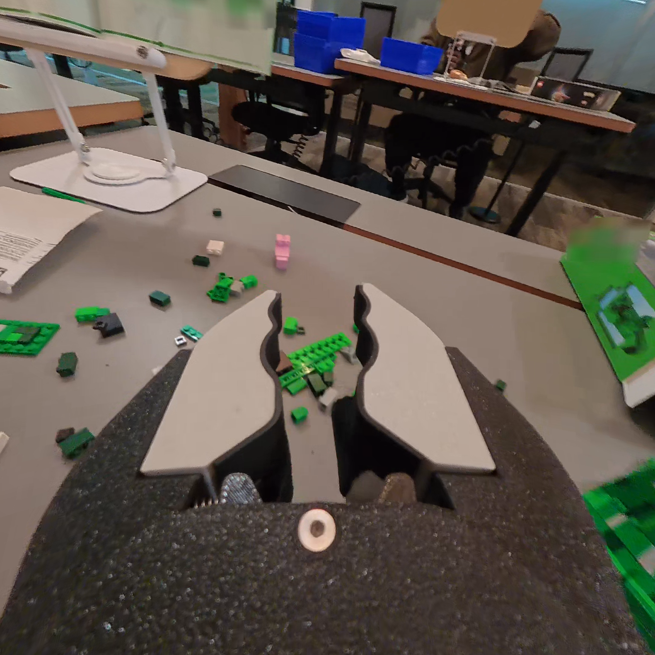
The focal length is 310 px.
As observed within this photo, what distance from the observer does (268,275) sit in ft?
1.170

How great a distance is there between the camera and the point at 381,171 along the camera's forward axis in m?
3.016

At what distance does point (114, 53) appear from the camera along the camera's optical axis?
33.3 cm

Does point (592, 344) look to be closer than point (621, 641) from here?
No

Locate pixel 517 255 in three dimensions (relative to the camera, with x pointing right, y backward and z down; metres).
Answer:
(0.300, -0.495, -0.115)

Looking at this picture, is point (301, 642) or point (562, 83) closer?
point (301, 642)

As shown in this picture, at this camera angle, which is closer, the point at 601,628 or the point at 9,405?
the point at 601,628

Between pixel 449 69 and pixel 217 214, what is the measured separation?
1492 millimetres

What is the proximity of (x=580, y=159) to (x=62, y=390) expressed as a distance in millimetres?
4317

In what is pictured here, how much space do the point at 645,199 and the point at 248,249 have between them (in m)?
4.373

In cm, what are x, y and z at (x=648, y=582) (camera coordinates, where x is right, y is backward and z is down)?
(15.2, -15.5, 12.0)

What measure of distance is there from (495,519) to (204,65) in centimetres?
48.2

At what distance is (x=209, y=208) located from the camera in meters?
0.444

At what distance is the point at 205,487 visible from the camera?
6.4 centimetres

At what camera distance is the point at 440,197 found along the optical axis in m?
2.372

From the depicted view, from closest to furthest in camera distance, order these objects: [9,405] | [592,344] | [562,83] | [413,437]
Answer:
[413,437] → [9,405] → [592,344] → [562,83]

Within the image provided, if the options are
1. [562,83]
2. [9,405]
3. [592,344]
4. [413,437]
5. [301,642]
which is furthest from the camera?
[562,83]

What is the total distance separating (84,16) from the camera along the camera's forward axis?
1.060 ft

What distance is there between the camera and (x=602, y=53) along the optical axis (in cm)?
254.0

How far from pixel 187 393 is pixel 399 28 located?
4.031 metres

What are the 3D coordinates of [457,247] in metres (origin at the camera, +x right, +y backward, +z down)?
(0.200, -0.479, -0.124)

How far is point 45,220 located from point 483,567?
45.0cm

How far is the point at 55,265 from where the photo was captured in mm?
309
